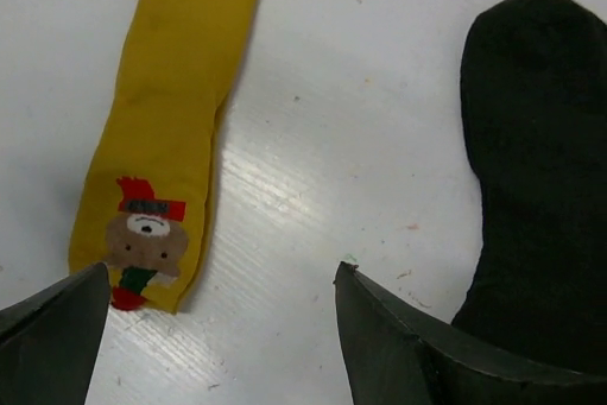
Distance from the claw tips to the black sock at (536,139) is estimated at 21 cm.
